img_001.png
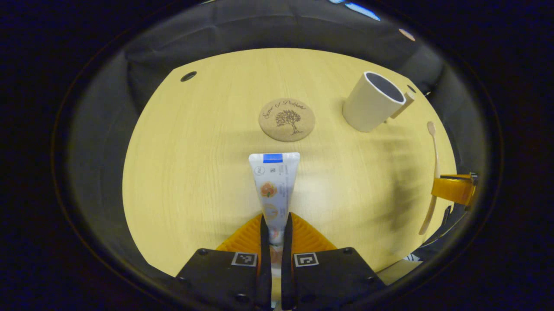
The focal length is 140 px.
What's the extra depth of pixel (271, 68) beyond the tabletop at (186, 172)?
Looks like 4.0 centimeters.

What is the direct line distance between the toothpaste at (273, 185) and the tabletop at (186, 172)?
roughly 15.6 centimeters

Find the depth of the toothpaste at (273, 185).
Its depth is about 9.3 centimeters.

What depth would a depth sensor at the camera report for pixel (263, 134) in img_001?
I'd say 18.6 centimeters.

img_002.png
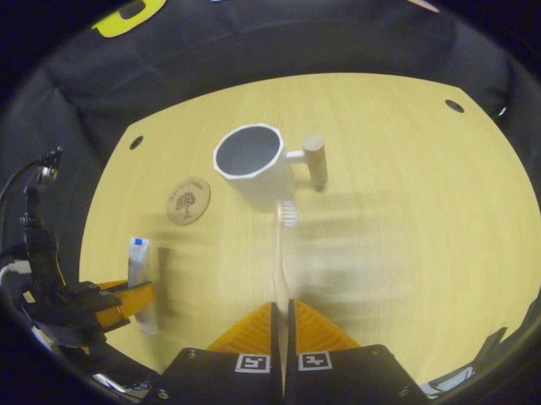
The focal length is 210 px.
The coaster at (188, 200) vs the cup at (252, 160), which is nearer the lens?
The cup, by the look of it.

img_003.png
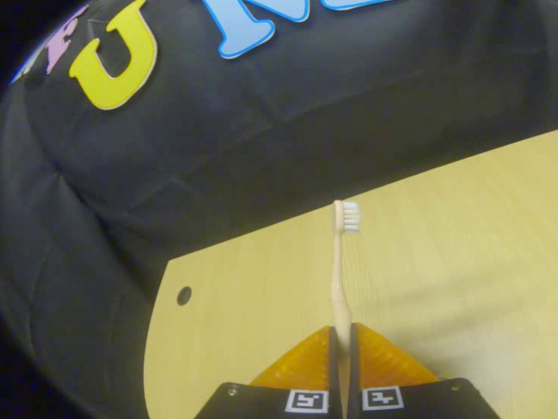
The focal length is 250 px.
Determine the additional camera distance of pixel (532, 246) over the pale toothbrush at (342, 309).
By about 4.4 centimeters.

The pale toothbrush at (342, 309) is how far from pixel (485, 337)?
About 19.5 centimeters, straight-line.

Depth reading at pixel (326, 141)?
I'd say 44.1 centimeters.

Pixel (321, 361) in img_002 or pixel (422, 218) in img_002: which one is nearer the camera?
Pixel (321, 361) in img_002 is in front.

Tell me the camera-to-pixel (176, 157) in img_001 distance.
It's 18.0 centimeters away.

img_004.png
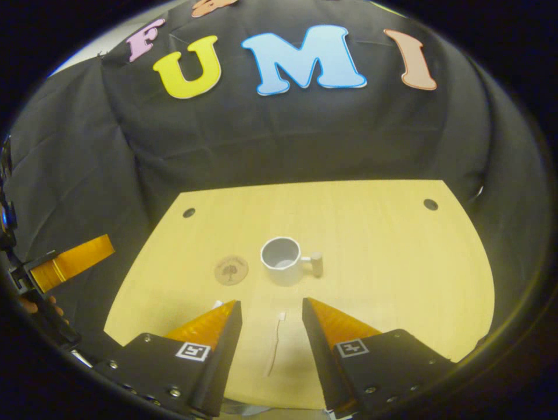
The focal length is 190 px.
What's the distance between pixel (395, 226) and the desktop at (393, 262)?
Around 13.2 centimeters.

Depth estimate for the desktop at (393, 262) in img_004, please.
I'd say 36.2 centimeters.

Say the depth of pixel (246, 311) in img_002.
Pixel (246, 311) in img_002 sits about 21.9 centimeters away.

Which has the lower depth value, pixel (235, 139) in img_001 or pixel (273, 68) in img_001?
Pretty sure it's pixel (235, 139) in img_001.

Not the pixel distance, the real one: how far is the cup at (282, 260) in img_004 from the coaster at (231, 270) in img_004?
Around 13.7 centimeters, point to point.

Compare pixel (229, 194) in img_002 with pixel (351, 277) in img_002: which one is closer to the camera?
Looks like pixel (351, 277) in img_002.

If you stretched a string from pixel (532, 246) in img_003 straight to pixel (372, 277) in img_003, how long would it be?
Around 23.8 centimeters, point to point.

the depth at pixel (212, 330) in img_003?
Depth: 38.4 centimeters.

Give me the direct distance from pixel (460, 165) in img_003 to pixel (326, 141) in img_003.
26.7 centimeters or so.

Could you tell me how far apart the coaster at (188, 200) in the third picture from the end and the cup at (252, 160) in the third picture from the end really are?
The distance is about 14.3 centimeters.

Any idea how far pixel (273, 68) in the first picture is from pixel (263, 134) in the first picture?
Somewhere around 16.2 centimeters.

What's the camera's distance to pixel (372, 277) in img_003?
I'd estimate 30.6 centimeters.

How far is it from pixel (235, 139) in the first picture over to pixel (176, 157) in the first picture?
My estimate is 10.6 centimeters.

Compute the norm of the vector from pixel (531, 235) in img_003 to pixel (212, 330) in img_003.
That's roughly 54.2 centimeters.

